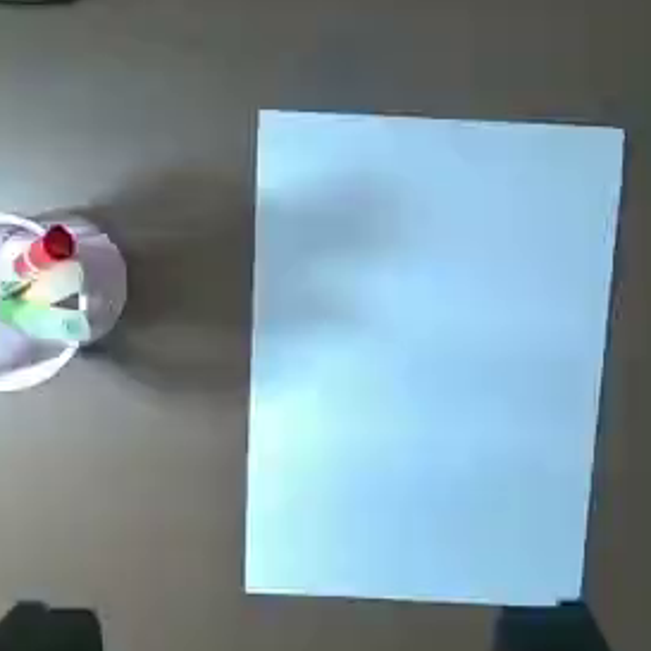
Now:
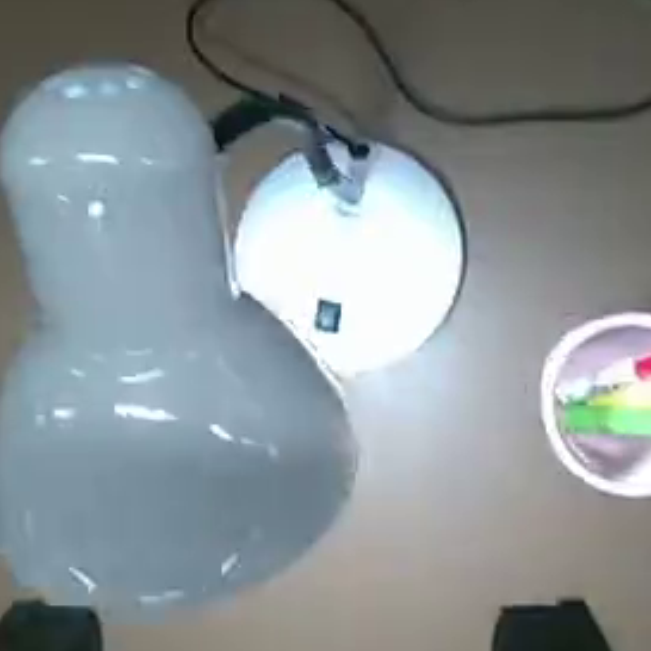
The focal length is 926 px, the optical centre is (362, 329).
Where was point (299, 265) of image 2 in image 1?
out of view
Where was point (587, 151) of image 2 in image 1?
[28, 37]
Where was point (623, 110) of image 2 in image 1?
out of view
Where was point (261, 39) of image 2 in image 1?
out of view
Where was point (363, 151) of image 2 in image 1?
out of view
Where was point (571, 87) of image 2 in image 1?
out of view
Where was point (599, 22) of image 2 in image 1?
out of view
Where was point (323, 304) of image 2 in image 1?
out of view
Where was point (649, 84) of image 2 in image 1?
out of view
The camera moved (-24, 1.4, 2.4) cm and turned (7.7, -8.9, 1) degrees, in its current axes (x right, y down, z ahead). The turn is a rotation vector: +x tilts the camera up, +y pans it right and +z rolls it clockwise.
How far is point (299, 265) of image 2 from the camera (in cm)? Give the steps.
Match in image 1: out of view, so can't triangulate
Depth by eye ≈ 54.3 cm
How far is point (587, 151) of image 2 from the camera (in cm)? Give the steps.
Match in image 1: (28, 37)
Lens distortion: small
Corrected for the turn = (28, 37) rotated by (-7.7, 8.9, -1) degrees = (187, 182)
Shift in x = 187 − 587 = -400 px
Pixels from centre = 187 − 362 = -175 px
Depth = (focal length × move right − pixels from centre × move ahead) / shift = (926 × (-24) − (-175) × 2.4) / (-400) = (-22224 − (-420)) / (-400) = -21804 / (-400) = 54.5 cm
